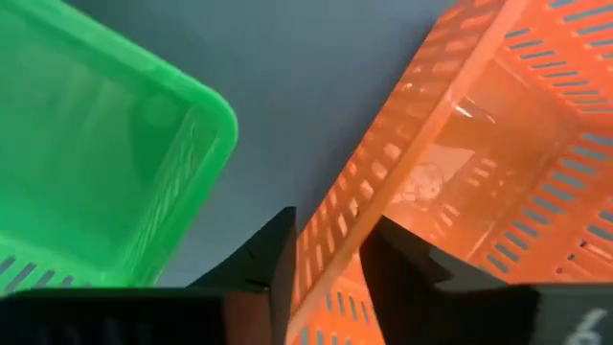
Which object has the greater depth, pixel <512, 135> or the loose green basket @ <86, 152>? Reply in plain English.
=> Pixel <512, 135> is further away.
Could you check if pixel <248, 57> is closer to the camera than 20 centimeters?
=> Yes.
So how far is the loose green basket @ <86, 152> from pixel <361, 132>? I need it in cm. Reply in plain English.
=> roughly 10.2 centimeters
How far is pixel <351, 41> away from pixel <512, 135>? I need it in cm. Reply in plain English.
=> It's about 8.2 centimeters.
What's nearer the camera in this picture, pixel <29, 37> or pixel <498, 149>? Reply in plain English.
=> Pixel <29, 37> is nearer the lens.
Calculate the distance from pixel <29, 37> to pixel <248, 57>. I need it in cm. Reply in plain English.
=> Roughly 7.1 centimeters in a straight line.
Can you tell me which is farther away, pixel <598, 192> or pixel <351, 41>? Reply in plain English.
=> I'd go with pixel <598, 192>.
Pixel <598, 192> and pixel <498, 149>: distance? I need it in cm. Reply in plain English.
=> The distance is about 4.8 centimeters.
